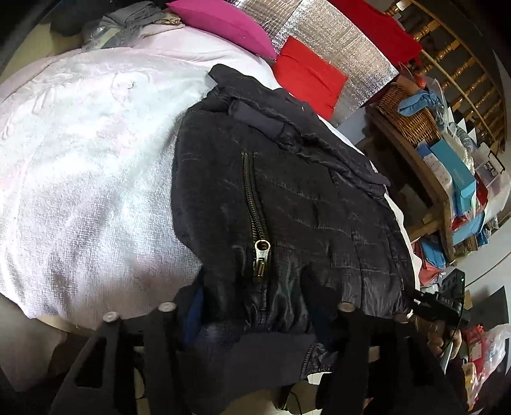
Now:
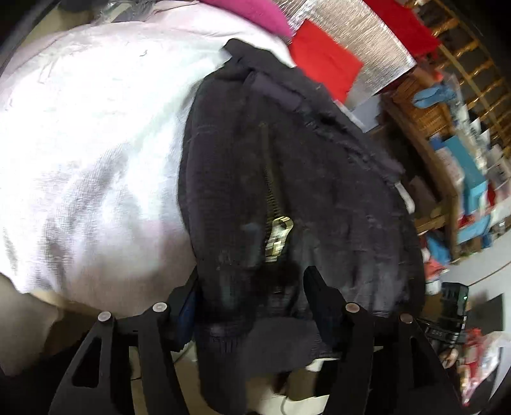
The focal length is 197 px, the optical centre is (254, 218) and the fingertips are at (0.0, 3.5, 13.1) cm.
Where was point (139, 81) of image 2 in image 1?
[129, 115]
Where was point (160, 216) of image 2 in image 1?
[154, 249]
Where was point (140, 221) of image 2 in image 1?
[136, 255]
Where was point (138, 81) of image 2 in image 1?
[128, 115]
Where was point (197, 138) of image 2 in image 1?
[183, 171]
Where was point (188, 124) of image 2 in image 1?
[175, 159]
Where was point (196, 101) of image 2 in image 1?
[180, 135]
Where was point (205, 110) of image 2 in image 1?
[189, 143]
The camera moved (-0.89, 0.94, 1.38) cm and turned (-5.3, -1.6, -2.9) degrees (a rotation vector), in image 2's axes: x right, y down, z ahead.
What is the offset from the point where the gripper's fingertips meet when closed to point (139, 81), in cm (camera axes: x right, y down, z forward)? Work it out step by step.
In image 1: (129, 115)
Lens distortion: too large to triangulate
Estimated depth ~ 14.7 cm
Right of the camera ~ -12.6 cm
Down from the camera ~ -15.1 cm
From the fingertips = (right, down, depth) - fingertips = (-12.6, -15.1, 14.7) - (0.0, 3.5, 13.1) = (-12.6, -18.6, 1.6) cm
Is that point where the fingertips would close? no
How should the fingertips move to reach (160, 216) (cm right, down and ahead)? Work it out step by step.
In image 1: (154, 249)
Lens distortion: too large to triangulate
Estimated depth ~ 12.6 cm
Right of the camera ~ -6.5 cm
Down from the camera ~ -0.2 cm
From the fingertips = (right, down, depth) - fingertips = (-6.5, -0.2, 12.6) - (0.0, 3.5, 13.1) = (-6.5, -3.7, -0.5) cm
Is that point where the fingertips would close? no
